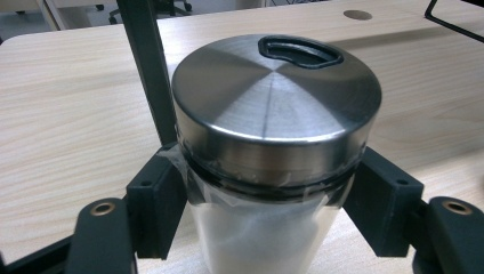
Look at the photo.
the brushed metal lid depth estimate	6 centimetres
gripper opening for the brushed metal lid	5 centimetres
